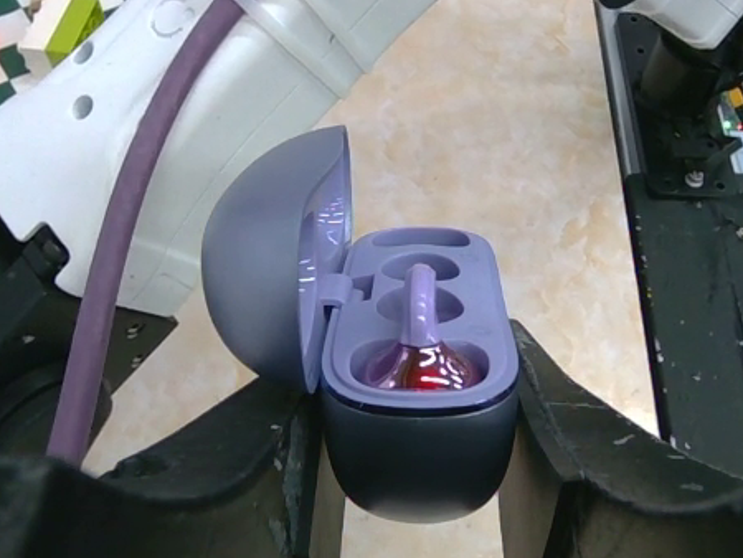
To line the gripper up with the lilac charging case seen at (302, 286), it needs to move 16 mm left.
